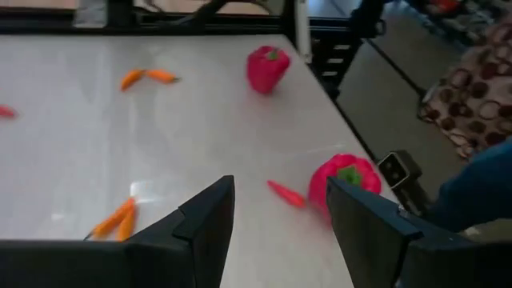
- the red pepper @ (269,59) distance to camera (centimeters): 42.8
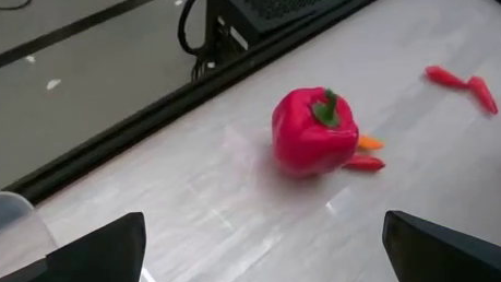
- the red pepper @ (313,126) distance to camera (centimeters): 29.2
